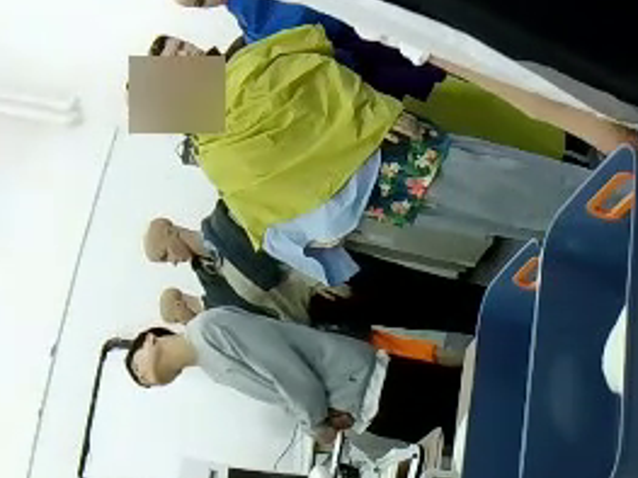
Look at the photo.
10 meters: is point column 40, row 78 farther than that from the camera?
no
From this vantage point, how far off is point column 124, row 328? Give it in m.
4.77
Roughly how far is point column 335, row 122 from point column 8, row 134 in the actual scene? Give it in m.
3.34
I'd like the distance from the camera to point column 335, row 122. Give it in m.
2.26
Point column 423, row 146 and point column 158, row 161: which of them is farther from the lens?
point column 158, row 161
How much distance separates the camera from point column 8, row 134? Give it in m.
4.99
